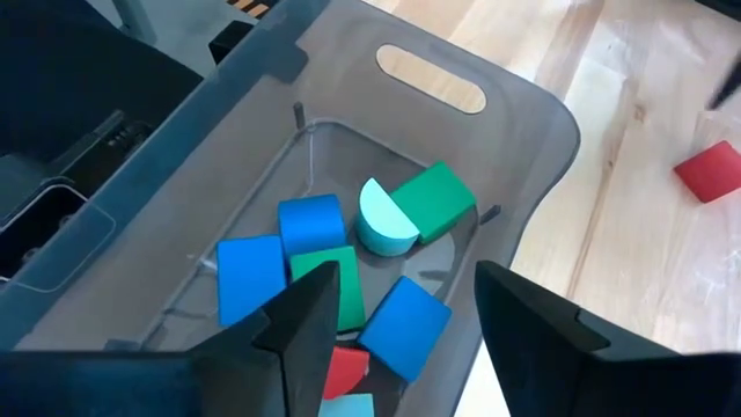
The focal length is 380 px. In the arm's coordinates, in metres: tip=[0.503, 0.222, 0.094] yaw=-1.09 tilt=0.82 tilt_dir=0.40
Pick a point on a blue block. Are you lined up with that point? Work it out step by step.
Blue block: at (405, 326)
Spot straight below the gripper: (385, 315)
Offset right in the picture: about 0.009 m
Offset up in the picture: about -0.005 m
Picture right, in the arm's axes = (cos(yaw), sin(yaw)) = (cos(-1.09), sin(-1.09)) = (0.462, -0.887)
Picture up, in the arm's axes = (-sin(yaw), cos(yaw)) = (0.887, 0.462)
Move = offset right * picture right + offset up * picture up = 0.009 * (0.462, -0.887) + (-0.005) * (0.887, 0.462) = (0.000, -0.010) m
Target = tip + move = (0.503, 0.222) + (0.000, -0.010) = (0.503, 0.212) m
Distance to move = sqrt(0.000^2 + (-0.010)^2) = 0.010 m
Lined up (within 0.02 m)? 0.010 < 0.02, so yes
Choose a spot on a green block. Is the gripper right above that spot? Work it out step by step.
Green block: at (433, 198)
Spot straight below the gripper: (385, 315)
Offset right in the picture: about 0.025 m
Offset up in the picture: about 0.059 m
Picture right, in the arm's axes = (cos(yaw), sin(yaw)) = (cos(-1.09), sin(-1.09)) = (0.462, -0.887)
Picture up, in the arm's axes = (-sin(yaw), cos(yaw)) = (0.887, 0.462)
Move = offset right * picture right + offset up * picture up = 0.025 * (0.462, -0.887) + 0.059 * (0.887, 0.462) = (0.064, 0.005) m
Target = tip + move = (0.503, 0.222) + (0.064, 0.005) = (0.567, 0.227) m
Distance to move = sqrt(0.064^2 + 0.005^2) = 0.064 m
Lined up (within 0.02 m)? 0.064 >= 0.02, so no
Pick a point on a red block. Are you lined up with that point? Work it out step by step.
Red block: at (709, 173)
Spot straight below the gripper: (385, 315)
Offset right in the picture: about 0.211 m
Offset up in the picture: about 0.094 m
Picture right, in the arm's axes = (cos(yaw), sin(yaw)) = (cos(-1.09), sin(-1.09)) = (0.462, -0.887)
Picture up, in the arm's axes = (-sin(yaw), cos(yaw)) = (0.887, 0.462)
Move = offset right * picture right + offset up * picture up = 0.211 * (0.462, -0.887) + 0.094 * (0.887, 0.462) = (0.181, -0.144) m
Target = tip + move = (0.503, 0.222) + (0.181, -0.144) = (0.684, 0.078) m
Distance to move = sqrt(0.181^2 + (-0.144)^2) = 0.231 m
Lined up (within 0.02 m)? 0.231 >= 0.02, so no
